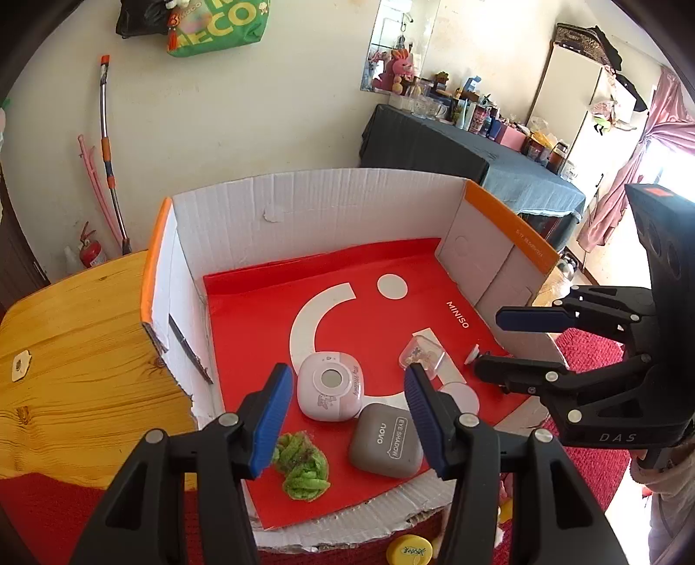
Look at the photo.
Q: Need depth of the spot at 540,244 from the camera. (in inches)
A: about 7.2 in
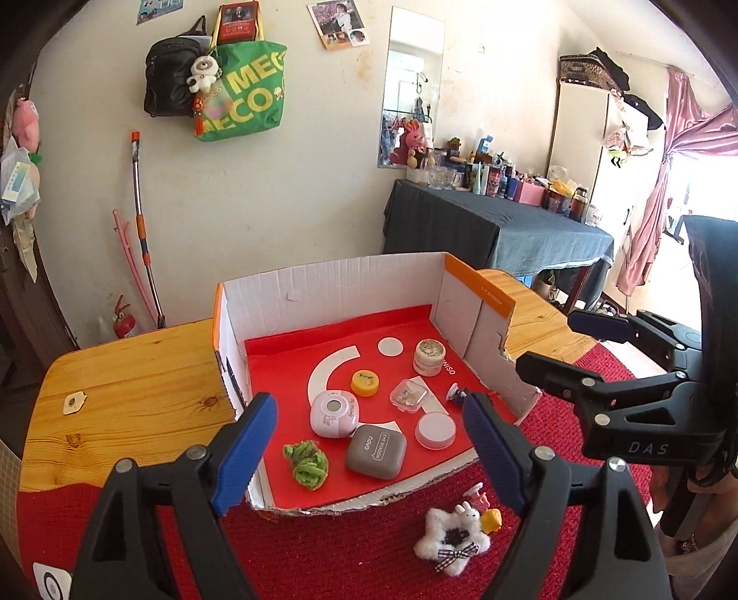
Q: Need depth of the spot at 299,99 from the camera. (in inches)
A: about 34.0 in
